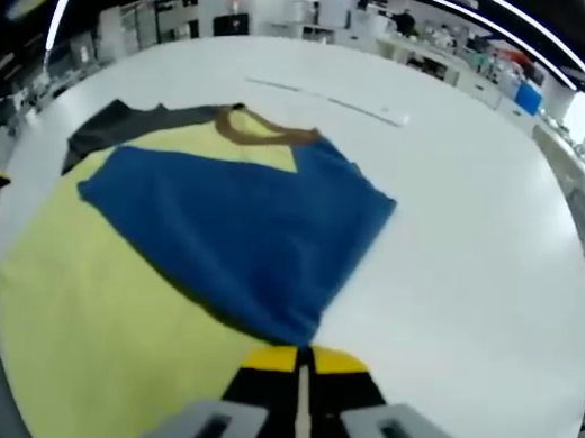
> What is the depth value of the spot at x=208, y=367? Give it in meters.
Somewhere near 0.105 m.
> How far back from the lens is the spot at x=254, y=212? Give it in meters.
About 0.173 m from the camera.
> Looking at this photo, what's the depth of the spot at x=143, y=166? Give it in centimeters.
The spot at x=143, y=166 sits about 20.3 cm away.
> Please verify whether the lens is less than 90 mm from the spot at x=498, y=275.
no
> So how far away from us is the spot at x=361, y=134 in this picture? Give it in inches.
Somewhere near 10.5 in.
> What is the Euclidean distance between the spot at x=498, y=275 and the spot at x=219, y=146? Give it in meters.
Roughly 0.300 m in a straight line.
